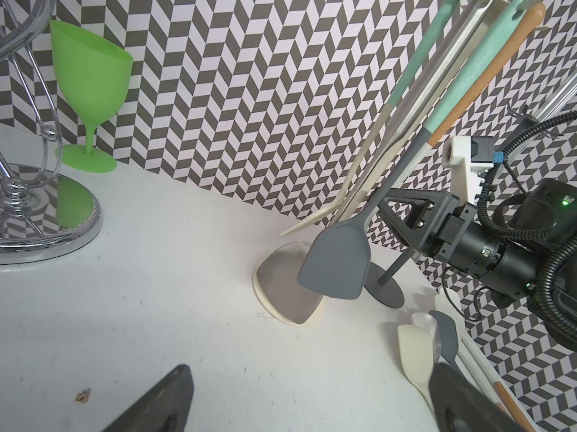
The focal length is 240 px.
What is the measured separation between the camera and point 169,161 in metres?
0.494

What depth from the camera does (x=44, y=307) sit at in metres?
0.246

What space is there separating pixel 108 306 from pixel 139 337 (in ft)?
0.165

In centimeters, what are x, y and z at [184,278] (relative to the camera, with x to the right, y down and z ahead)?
(-14.6, 8.5, 34.4)

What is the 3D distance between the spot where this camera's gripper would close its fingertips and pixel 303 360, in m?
0.274

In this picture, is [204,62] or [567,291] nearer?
[567,291]

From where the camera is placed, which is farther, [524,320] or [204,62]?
[524,320]

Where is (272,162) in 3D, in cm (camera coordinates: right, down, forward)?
(-3.2, -10.9, 55.0)

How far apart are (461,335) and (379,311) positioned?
222mm

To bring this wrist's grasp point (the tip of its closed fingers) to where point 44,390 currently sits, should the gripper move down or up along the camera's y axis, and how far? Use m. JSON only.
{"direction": "down", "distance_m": 0.080}

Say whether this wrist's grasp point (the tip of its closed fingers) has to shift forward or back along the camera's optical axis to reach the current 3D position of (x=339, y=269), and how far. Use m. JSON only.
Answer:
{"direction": "forward", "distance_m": 0.222}

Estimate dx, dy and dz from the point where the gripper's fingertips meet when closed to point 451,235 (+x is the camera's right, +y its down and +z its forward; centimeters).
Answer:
(17.3, -3.6, 16.2)

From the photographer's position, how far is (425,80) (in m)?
0.230

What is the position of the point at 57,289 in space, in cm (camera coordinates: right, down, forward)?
(-24.6, 7.5, 26.3)

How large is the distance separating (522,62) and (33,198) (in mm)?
941

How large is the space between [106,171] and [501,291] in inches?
23.55

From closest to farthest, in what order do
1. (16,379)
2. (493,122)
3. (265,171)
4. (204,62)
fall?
(16,379)
(204,62)
(265,171)
(493,122)

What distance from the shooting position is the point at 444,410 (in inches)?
3.15

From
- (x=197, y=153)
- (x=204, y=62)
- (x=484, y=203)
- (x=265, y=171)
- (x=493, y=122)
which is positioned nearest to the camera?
(x=484, y=203)

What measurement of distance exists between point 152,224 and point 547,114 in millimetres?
989

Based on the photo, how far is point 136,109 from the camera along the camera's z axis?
1.431 feet

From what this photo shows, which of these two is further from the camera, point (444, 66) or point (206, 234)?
point (206, 234)

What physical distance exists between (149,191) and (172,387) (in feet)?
1.429

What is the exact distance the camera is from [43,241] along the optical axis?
0.277 metres

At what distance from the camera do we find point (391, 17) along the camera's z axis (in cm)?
45.3

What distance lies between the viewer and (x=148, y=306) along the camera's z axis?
11.43 inches

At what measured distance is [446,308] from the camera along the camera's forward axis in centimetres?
58.3
